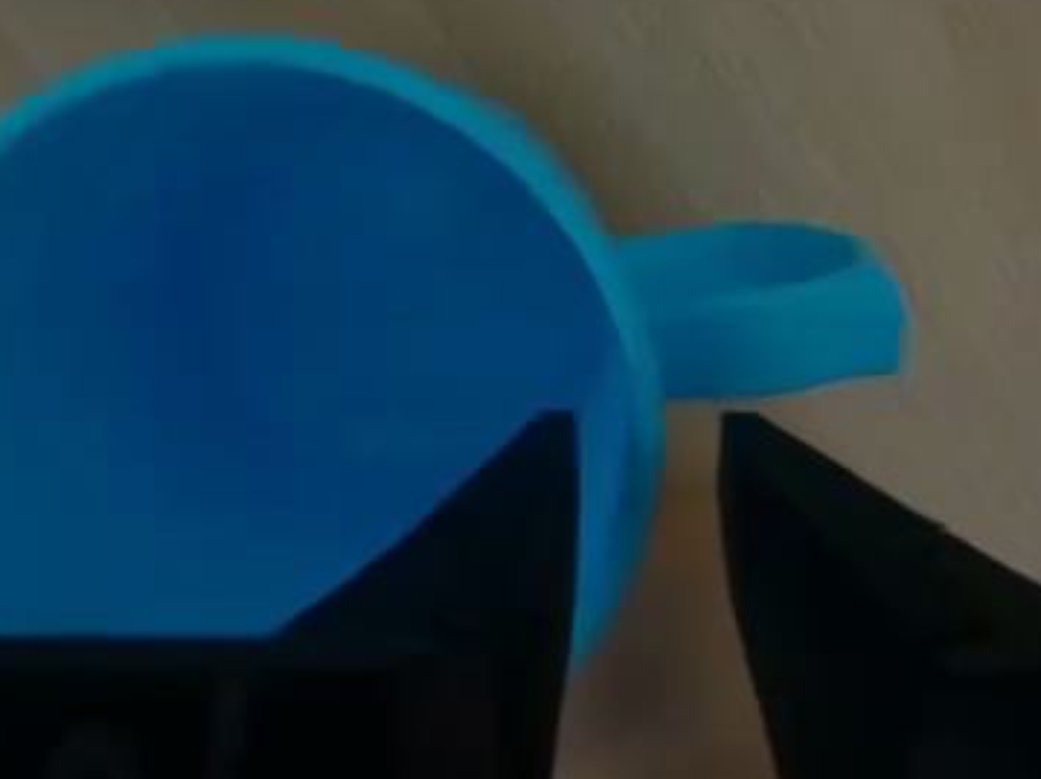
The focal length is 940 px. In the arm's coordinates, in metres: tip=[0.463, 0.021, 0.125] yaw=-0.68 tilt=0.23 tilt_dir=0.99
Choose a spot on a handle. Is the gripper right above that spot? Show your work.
Handle: pixel (763, 309)
Where the gripper would land: (666, 464)
Gap right in the image ≈ 0.011 m
Gap up in the image ≈ 0.018 m
Image right, in the arm's axes = (cos(yaw), sin(yaw)) = (cos(-0.68), sin(-0.68)) = (0.778, -0.629)
Image up, in the arm's axes = (-sin(yaw), cos(yaw)) = (0.629, 0.778)
Move = gap right * image right + gap up * image up = 0.011 * (0.778, -0.629) + 0.018 * (0.629, 0.778) = (0.020, 0.007) m
New position = tip + move = (0.463, 0.021) + (0.020, 0.007) = (0.483, 0.028) m
Distance to move = sqrt(0.020^2 + 0.007^2) = 0.021 m
Lined up (within 0.02 m)? 0.021 >= 0.02, so no
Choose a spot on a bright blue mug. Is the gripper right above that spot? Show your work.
Bright blue mug: pixel (251, 338)
Where the gripper would land: (666, 464)
Gap right in the image ≈ -0.060 m
Gap up in the image ≈ 0.011 m
Image right, in the arm's axes = (cos(yaw), sin(yaw)) = (cos(-0.68), sin(-0.68)) = (0.778, -0.629)
Image up, in the arm's axes = (-sin(yaw), cos(yaw)) = (0.629, 0.778)
Move = gap right * image right + gap up * image up = -0.060 * (0.778, -0.629) + 0.011 * (0.629, 0.778) = (-0.040, 0.046) m
New position = tip + move = (0.463, 0.021) + (-0.040, 0.046) = (0.423, 0.067) m
Distance to move = sqrt((-0.040)^2 + 0.046^2) = 0.061 m
Lined up (within 0.02 m)? 0.061 >= 0.02, so no
